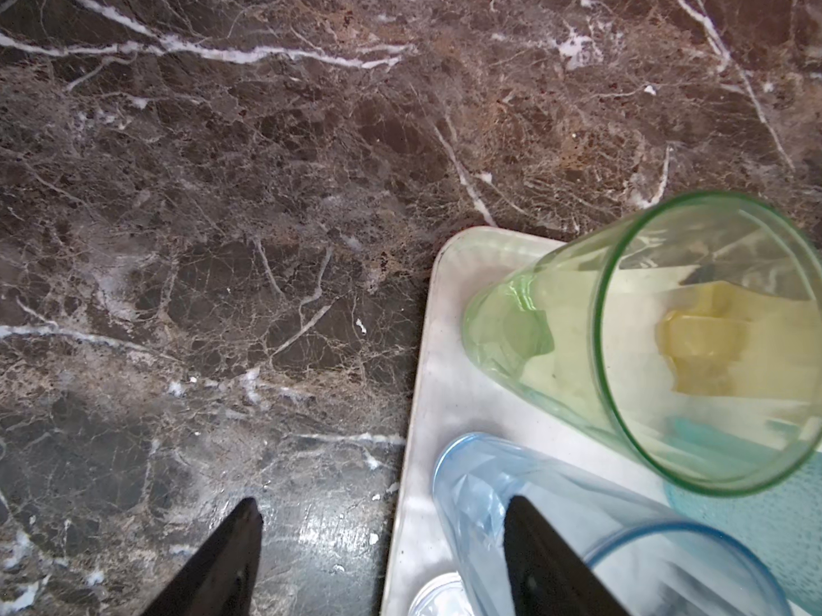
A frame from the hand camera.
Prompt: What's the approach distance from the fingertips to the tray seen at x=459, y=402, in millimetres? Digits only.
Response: 127

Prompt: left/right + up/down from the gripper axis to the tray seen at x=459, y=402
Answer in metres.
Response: 0.05 right; 0.07 down

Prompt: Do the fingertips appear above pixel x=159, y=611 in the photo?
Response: yep

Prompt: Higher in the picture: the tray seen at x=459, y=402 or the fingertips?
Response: the tray seen at x=459, y=402

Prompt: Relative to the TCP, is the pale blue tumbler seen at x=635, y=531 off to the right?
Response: yep

